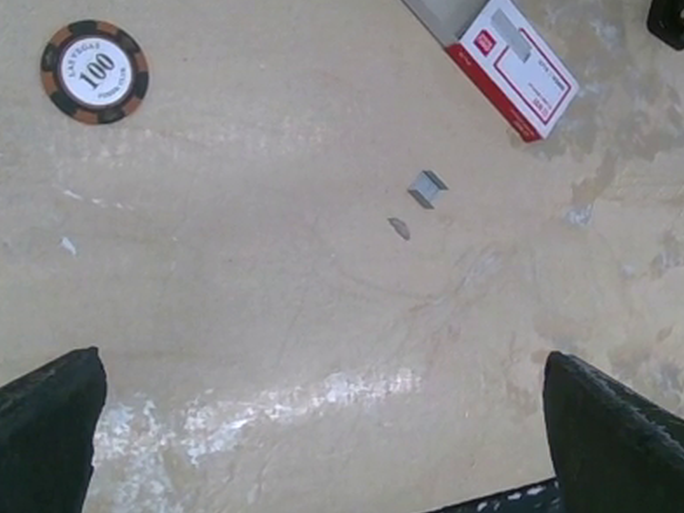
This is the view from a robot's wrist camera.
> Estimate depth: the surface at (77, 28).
It's 288 mm away.
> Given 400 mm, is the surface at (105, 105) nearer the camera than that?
Yes
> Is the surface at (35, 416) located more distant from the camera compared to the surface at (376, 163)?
No
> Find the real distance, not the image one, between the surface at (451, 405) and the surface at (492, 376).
28 mm
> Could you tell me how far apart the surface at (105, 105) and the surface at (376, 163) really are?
Close to 122 mm.
